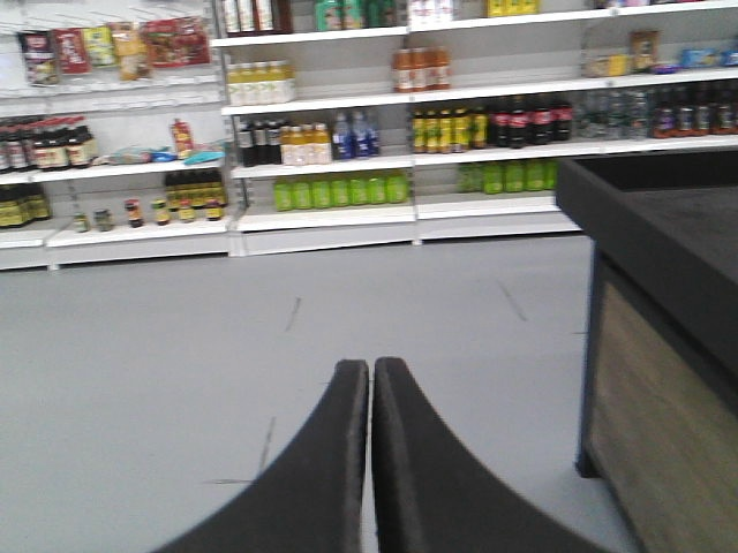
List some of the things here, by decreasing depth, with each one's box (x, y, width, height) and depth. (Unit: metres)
green bottle: [273, 181, 20, 30]; 2.974 m
green bottle: [292, 180, 20, 30]; 2.968 m
green bottle: [311, 176, 21, 33]; 2.967 m
green bottle: [505, 160, 20, 32]; 2.966 m
green bottle: [483, 162, 21, 33]; 2.966 m
green bottle: [349, 177, 20, 28]; 2.962 m
green bottle: [368, 176, 19, 28]; 2.959 m
white store shelf: [235, 203, 180, 29]; 2.959 m
green bottle: [386, 172, 23, 32]; 2.956 m
green bottle: [525, 159, 19, 32]; 2.956 m
red snack bag: [53, 28, 38, 46]; 2.871 m
white store shelf: [31, 161, 190, 21]; 2.797 m
white store shelf: [232, 154, 181, 25]; 2.789 m
orange bottle: [392, 50, 21, 43]; 2.763 m
dark soda bottle: [507, 97, 21, 52]; 2.748 m
white store shelf: [221, 93, 190, 22]; 2.719 m
white store shelf: [210, 26, 198, 21]; 2.613 m
black checkout counter: [557, 151, 181, 402]; 0.953 m

